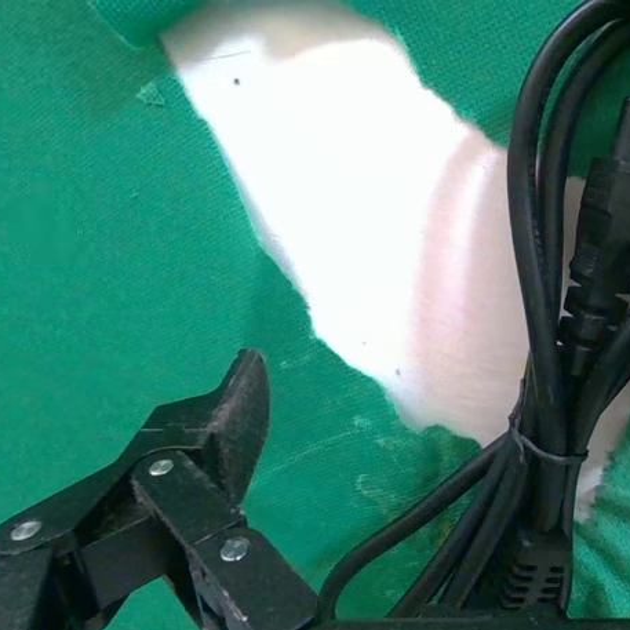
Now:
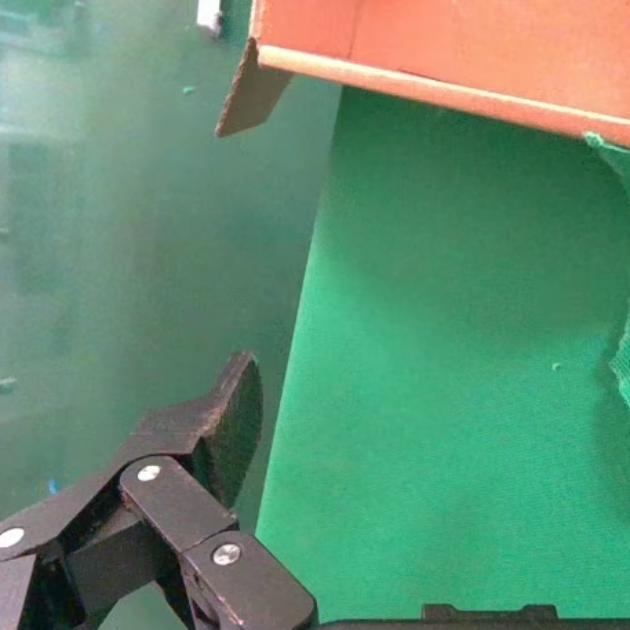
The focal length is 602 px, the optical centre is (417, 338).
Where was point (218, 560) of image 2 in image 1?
on the gripper
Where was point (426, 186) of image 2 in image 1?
out of view
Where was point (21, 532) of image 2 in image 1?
on the gripper
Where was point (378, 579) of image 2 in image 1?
out of view
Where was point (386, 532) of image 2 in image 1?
out of view
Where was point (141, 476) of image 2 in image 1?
on the gripper
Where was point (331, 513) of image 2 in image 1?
out of view
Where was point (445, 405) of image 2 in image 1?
out of view
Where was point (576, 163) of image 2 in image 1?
out of view
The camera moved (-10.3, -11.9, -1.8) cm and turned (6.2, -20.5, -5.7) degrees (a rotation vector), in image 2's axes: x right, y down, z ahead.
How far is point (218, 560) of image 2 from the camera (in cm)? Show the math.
Same point in image 1: it moves with the camera, so can't triangulate
Depth by eye ~ 8.5 cm
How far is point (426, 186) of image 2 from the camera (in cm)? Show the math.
Same point in image 1: out of view, so can't triangulate
Depth by eye ~ 25.7 cm
